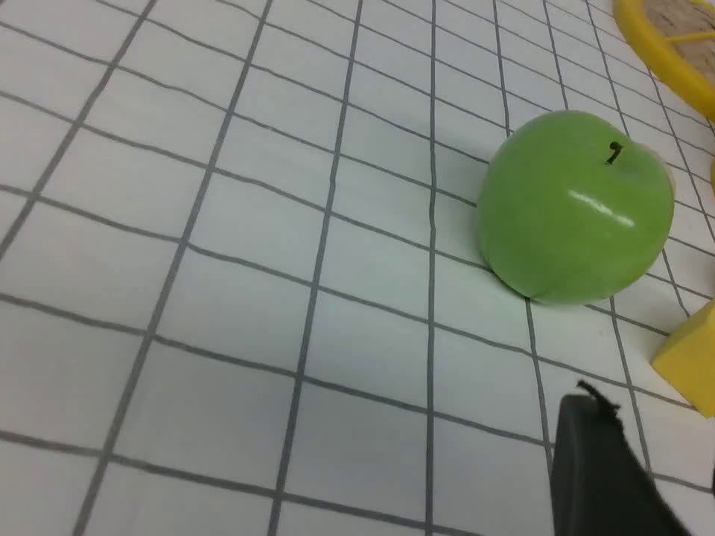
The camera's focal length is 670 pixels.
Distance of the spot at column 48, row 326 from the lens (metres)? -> about 0.200 metres
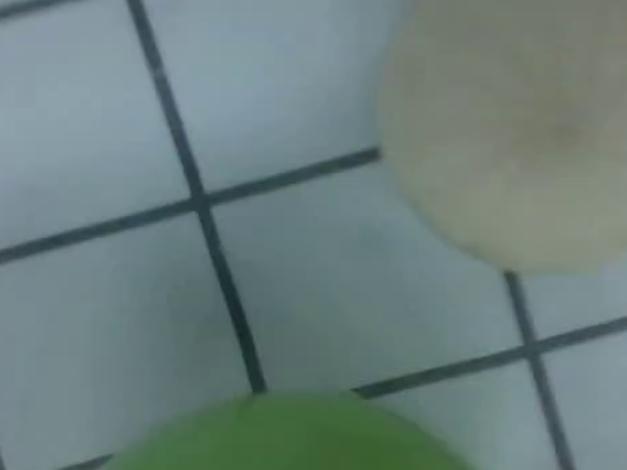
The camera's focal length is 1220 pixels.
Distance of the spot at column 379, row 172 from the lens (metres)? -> about 0.214 metres
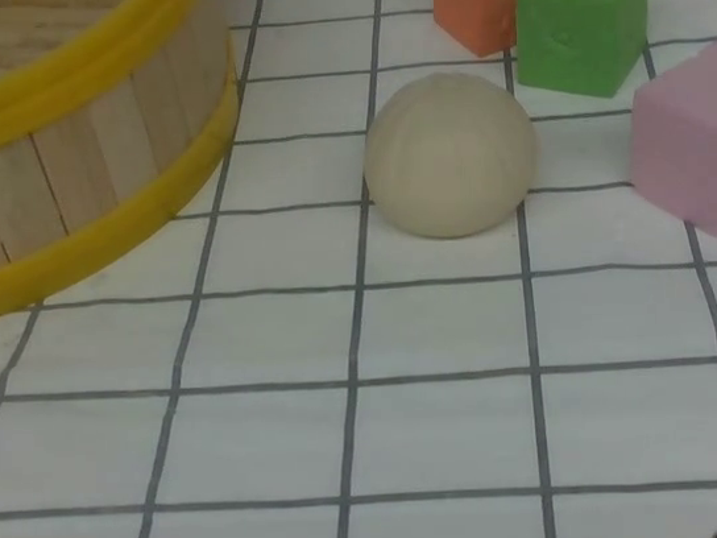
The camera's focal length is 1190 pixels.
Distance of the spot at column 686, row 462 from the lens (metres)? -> about 0.276 metres
